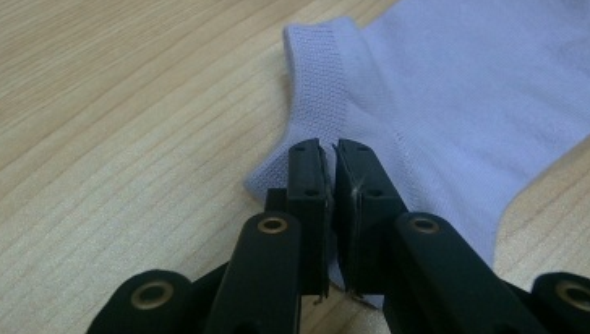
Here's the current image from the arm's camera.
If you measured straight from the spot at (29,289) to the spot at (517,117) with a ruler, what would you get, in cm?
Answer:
Approx. 16.0cm.
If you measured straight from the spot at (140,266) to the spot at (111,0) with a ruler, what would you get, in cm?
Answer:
Approx. 10.9cm.
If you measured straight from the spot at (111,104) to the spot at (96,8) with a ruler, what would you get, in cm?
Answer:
Approx. 4.7cm.
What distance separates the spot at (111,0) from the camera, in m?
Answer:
Approx. 0.141m.
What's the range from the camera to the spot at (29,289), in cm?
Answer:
Approx. 9.9cm.
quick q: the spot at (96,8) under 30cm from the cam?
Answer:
Yep.
